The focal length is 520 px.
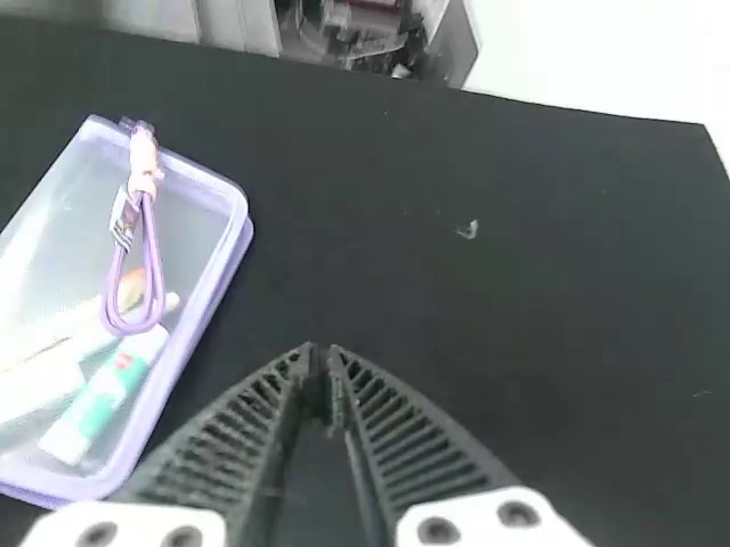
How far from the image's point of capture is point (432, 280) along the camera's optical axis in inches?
14.64

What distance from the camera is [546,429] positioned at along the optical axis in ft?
1.077

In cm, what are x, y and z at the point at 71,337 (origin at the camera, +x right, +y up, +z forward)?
(-16.9, -4.1, 30.6)

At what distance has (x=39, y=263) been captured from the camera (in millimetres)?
326

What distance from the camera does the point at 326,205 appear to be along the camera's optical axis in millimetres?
390

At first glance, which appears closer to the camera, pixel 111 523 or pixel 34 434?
pixel 111 523

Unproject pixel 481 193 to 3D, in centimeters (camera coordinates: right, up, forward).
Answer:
(10.2, 6.2, 42.7)

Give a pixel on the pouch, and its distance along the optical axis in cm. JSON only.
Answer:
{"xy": [71, 251], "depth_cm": 33.5}

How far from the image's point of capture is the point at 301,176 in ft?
1.314

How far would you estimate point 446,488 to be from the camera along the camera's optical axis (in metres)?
0.088

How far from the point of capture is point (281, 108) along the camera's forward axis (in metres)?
0.433

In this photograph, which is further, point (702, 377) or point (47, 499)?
point (702, 377)

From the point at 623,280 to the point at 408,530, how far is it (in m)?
0.386

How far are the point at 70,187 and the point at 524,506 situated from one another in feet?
1.212

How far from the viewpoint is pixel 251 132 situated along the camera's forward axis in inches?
16.28

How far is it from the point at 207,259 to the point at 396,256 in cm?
13.3

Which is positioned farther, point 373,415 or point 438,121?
point 438,121

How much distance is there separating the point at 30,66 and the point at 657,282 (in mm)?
523
